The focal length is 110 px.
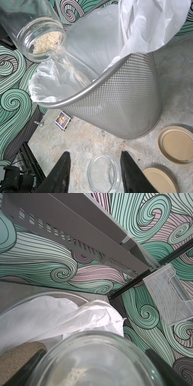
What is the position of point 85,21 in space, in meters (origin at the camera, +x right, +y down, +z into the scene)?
(-0.030, -0.191, 0.295)

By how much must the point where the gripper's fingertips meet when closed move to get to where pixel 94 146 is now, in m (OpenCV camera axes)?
(-0.006, 0.123, 0.309)

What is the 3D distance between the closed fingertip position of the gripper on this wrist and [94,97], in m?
0.07

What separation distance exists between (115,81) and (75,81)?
18.4cm

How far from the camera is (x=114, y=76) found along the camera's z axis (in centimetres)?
13.5

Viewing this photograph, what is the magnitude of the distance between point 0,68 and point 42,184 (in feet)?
2.48

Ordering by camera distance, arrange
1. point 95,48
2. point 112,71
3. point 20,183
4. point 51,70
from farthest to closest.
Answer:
point 20,183, point 95,48, point 51,70, point 112,71

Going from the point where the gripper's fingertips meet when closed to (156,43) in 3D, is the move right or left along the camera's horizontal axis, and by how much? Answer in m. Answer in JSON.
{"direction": "right", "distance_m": 0.063}

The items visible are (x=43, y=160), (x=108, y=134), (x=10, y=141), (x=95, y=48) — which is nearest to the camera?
(x=95, y=48)

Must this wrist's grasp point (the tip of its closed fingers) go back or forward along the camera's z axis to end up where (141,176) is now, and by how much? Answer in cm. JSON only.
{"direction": "back", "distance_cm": 2.8}

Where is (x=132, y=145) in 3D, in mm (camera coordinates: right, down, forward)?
(111, 139, 336)

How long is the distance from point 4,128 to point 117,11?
2.690 ft

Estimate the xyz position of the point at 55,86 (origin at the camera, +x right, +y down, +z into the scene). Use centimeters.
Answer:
(-9.7, -2.2, 25.5)

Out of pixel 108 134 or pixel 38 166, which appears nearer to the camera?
pixel 108 134

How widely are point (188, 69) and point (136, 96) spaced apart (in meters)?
0.29

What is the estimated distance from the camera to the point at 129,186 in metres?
0.08

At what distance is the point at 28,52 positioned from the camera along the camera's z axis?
18.0 cm

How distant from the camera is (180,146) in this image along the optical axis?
270mm

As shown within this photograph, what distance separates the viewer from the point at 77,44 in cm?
32.5

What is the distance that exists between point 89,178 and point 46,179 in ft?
1.14

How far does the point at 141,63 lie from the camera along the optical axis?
0.498ft

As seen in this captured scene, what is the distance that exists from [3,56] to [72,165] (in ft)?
2.12

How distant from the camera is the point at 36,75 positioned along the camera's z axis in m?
0.25

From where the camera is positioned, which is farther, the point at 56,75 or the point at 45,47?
the point at 56,75

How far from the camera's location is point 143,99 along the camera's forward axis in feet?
0.67

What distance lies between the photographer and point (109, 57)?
1.181 ft

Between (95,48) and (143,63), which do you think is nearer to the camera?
(143,63)
